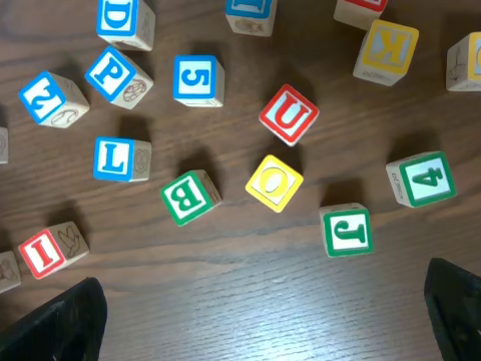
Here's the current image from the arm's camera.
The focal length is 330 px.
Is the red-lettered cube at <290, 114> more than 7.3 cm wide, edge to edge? No
